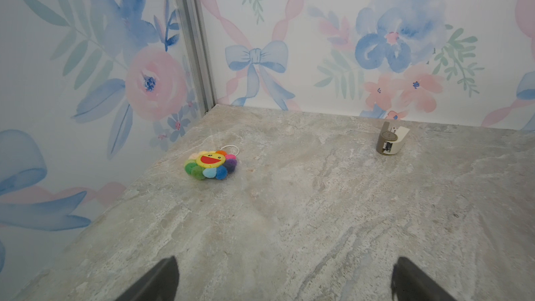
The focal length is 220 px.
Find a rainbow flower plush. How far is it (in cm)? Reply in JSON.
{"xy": [206, 164], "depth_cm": 30.7}
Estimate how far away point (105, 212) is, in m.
0.273
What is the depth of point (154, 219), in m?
0.263
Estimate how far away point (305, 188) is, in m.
0.299
